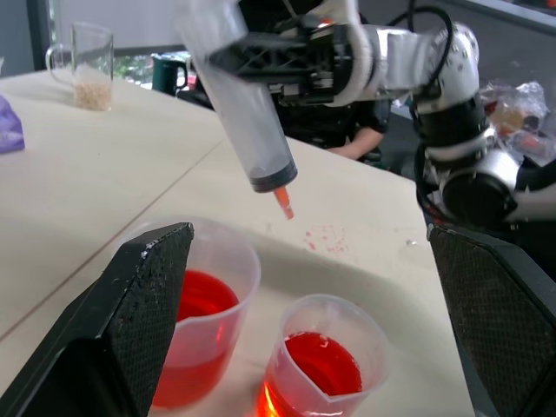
At what distance from the camera does point (36,56) appear (mm)? Number only.
Answer:
786
Let me know the depth of point (218,12). Use mm. Number only.
Answer:
203
nearer the camera? point (398,240) or point (167,294)
Answer:
point (167,294)
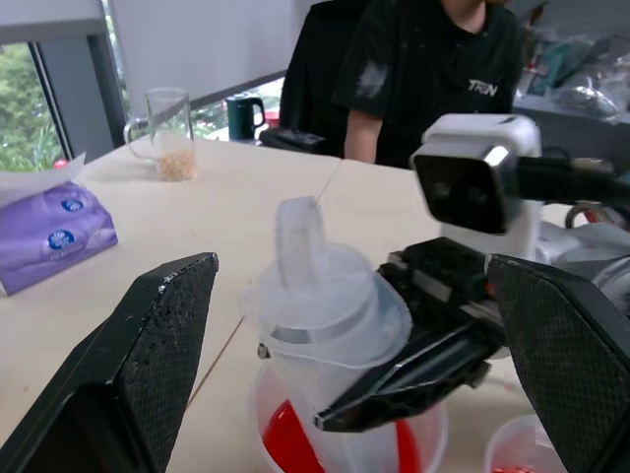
At what distance from the camera does point (460,76) appear (mm)? Number only.
Answer:
880
Let me know the depth of point (566,385). Use mm. Number only.
Answer:
71
nearer the camera? point (301,255) or point (283,132)
Answer:
point (301,255)
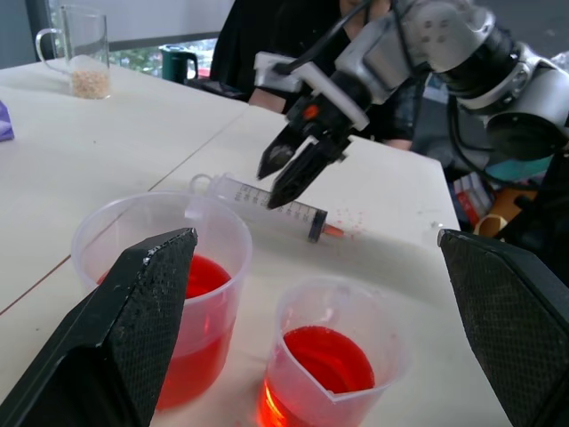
At what distance from the camera does point (192,163) appear (mm)? Number only.
Answer:
453
Let me know the depth of point (483,287). Use mm. Number only.
Answer:
79
nearer the camera? point (339,315) or point (374,91)
Answer:
point (339,315)
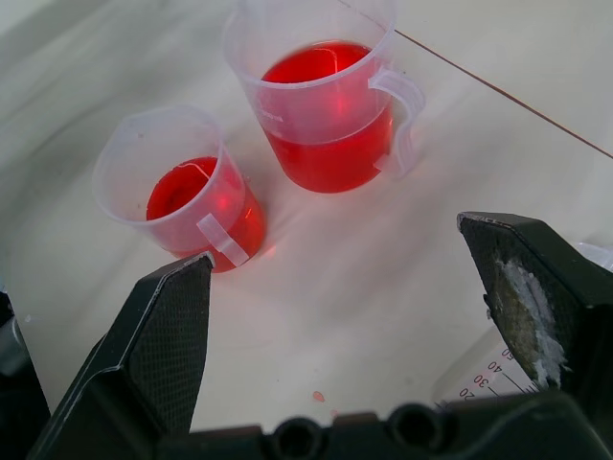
At what distance from the camera does point (41,85) appear (mm)? Number only.
Answer:
366
Let me know the depth of point (517,314). Use mm. Number only.
Answer:
75
nearer the camera? point (600,253) or point (473,214)
Answer:
point (473,214)
